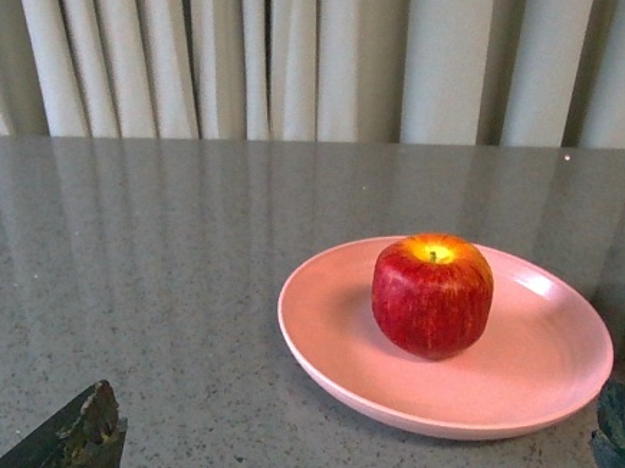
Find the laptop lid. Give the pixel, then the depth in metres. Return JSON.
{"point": null, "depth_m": null}
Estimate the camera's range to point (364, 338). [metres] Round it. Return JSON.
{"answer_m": 0.35}
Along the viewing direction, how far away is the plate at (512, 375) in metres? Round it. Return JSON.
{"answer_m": 0.33}
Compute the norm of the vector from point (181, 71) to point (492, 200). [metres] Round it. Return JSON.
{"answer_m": 0.39}
